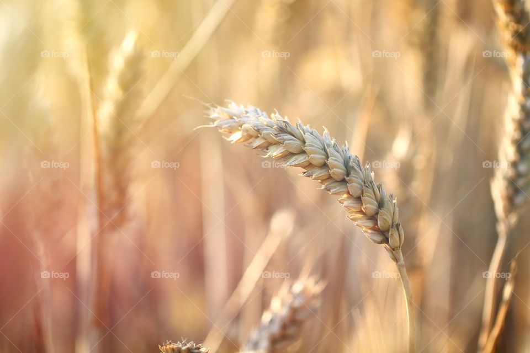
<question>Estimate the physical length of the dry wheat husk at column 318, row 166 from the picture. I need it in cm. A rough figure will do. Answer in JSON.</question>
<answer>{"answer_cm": 8}</answer>
